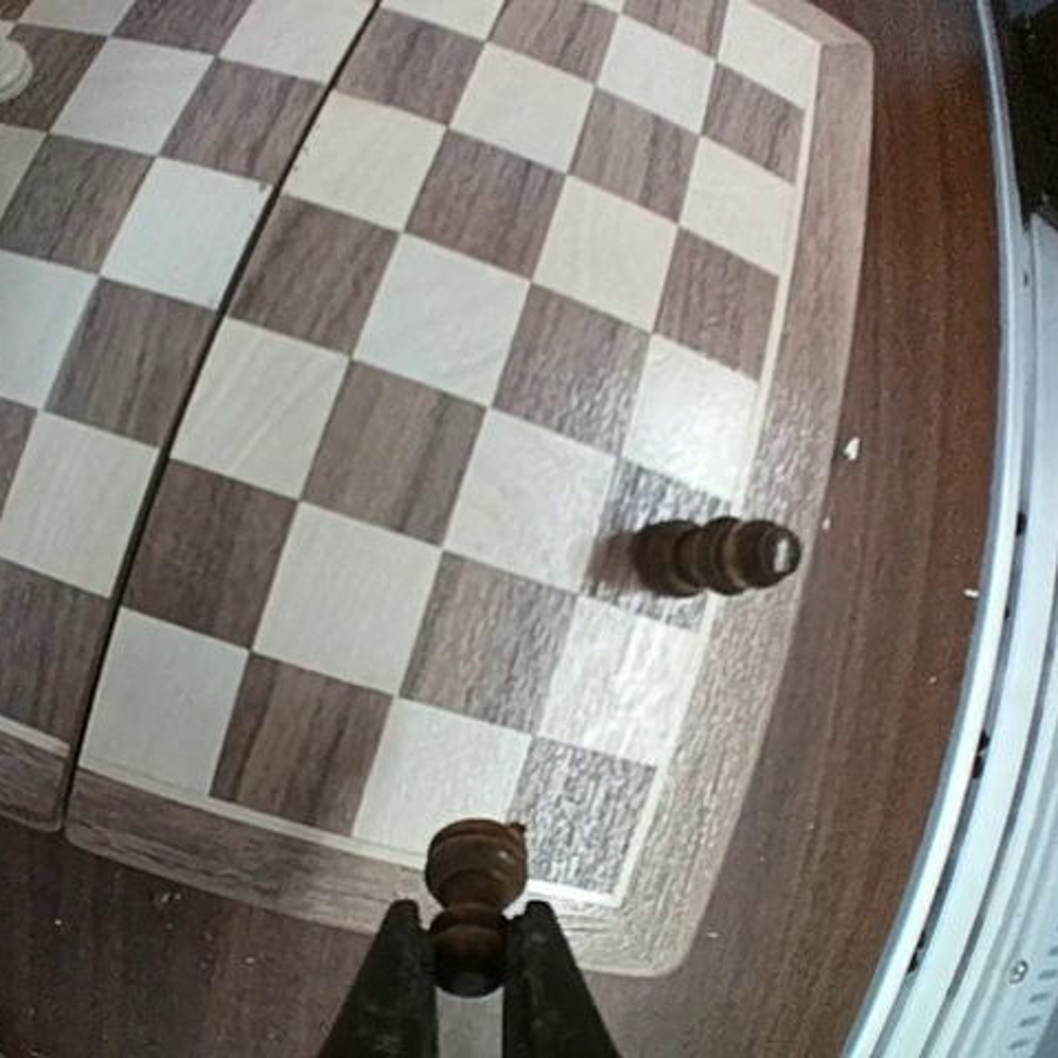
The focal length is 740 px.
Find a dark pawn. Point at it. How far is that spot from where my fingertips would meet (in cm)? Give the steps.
Where the fingertips would meet: at (470, 934), depth ≈ 9.3 cm
Dark pawn: at (730, 556), depth ≈ 12.3 cm
Forward = object depth - fingertip depth = 12.3 - 9.3 = 3.0 cm
Right of the fingertips ≈ 4.5 cm
Down from the fingertips ≈ -5.2 cm
Total distance = √(forward² + right² + down²) = √(3.0² + 4.5² + (-5.2)²) = 7.5 cm
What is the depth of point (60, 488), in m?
0.132
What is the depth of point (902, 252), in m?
0.206
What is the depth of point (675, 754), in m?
0.155
